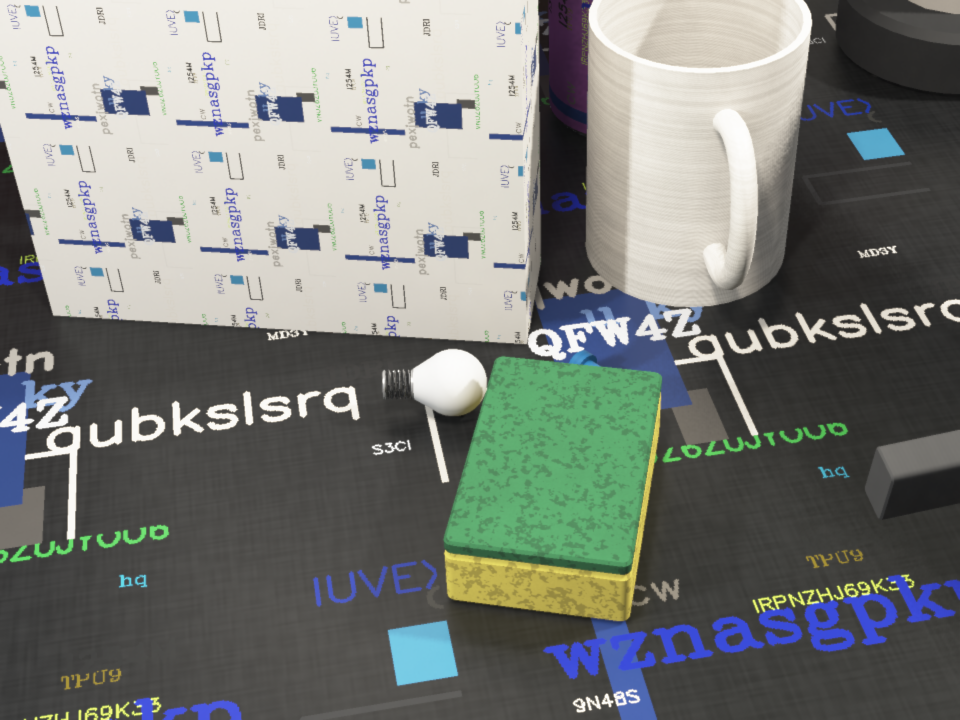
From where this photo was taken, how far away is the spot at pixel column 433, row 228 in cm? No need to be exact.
~61 centimeters.
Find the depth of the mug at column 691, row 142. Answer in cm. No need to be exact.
~60 centimeters.
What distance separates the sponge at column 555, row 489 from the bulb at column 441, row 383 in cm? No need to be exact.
~8 centimeters.
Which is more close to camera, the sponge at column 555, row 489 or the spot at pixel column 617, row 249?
The sponge at column 555, row 489.
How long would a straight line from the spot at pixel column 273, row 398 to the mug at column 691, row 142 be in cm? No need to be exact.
~19 centimeters.
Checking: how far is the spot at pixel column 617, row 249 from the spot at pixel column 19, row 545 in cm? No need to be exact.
~27 centimeters.
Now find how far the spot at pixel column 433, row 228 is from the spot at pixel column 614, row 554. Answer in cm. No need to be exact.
~16 centimeters.
